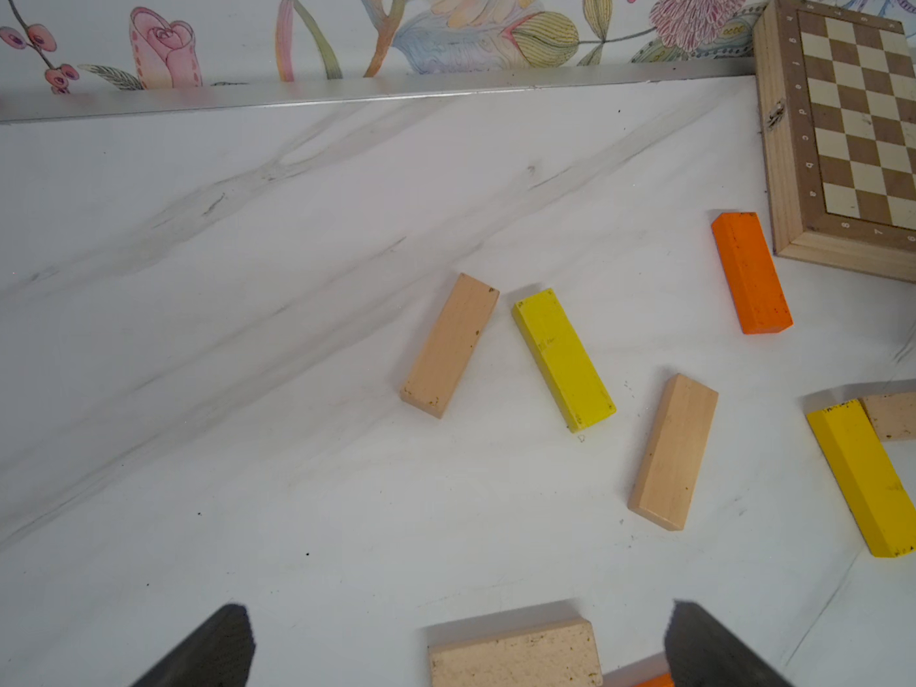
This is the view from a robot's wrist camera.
### teleop check: sideways distance from claw to the broad beige block located at [530, 665]? Answer in m. Roughly is fine.
Right by 0.04 m

### teleop check: sideways distance from claw to the orange block located at [739, 232]? Answer in m. Roughly is fine.
Right by 0.21 m

### teleop check: sideways distance from claw to the yellow block located at [879, 501]? Answer in m. Roughly is fine.
Right by 0.26 m

### Teleop check — nudging the hand 0.4 m forward, would it still be short of the orange block located at [739, 232]?
Nope

### What is the depth value of the yellow block located at [879, 501]? Answer in m. Roughly is fine.
Around 0.27 m

